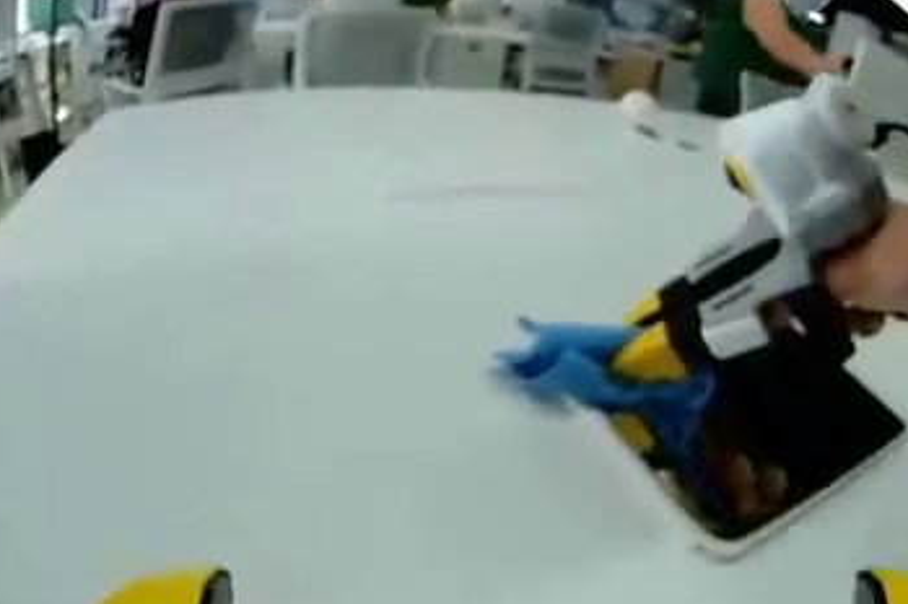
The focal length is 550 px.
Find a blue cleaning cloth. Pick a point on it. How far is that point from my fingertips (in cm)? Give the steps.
Where the fingertips would meet: at (520, 545), depth ≈ 12.4 cm
Blue cleaning cloth: at (564, 366), depth ≈ 30.5 cm
Ahead = object depth − fingertip depth = 30.5 − 12.4 = 18.1 cm
Right of the fingertips ≈ 2.1 cm
Down from the fingertips ≈ -3.2 cm
Distance = √(ahead² + right² + down²) = √(18.1² + 2.1² + (-3.2)²) = 18.5 cm
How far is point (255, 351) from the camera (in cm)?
30.8
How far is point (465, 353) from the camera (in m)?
0.343
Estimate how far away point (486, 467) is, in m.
0.269
